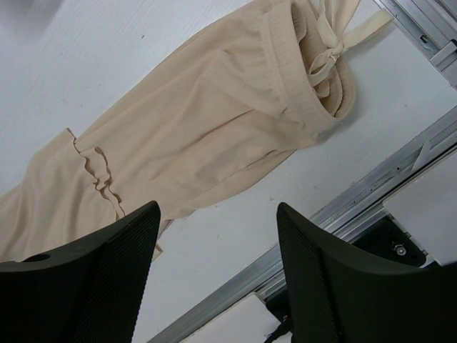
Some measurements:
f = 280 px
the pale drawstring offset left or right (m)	right by 0.118
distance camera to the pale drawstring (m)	0.278
